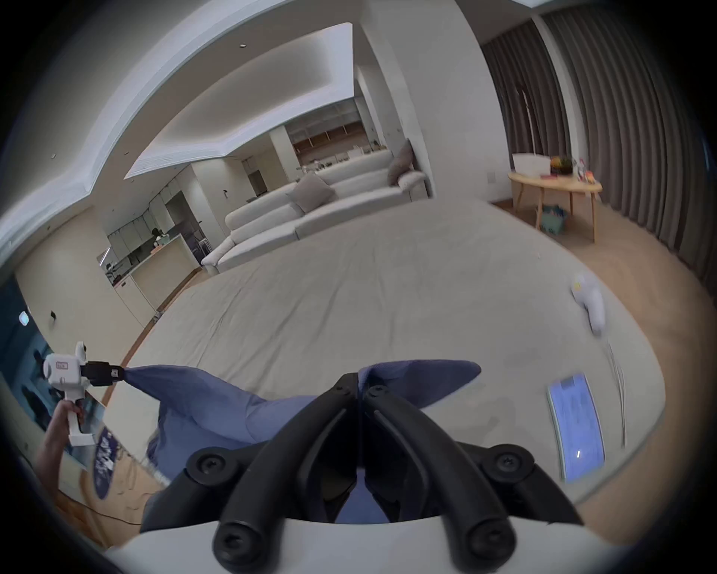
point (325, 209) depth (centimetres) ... 206.7
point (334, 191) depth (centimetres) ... 224.7
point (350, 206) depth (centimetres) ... 187.0
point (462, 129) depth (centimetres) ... 128.0
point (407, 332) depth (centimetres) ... 37.5
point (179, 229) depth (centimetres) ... 435.4
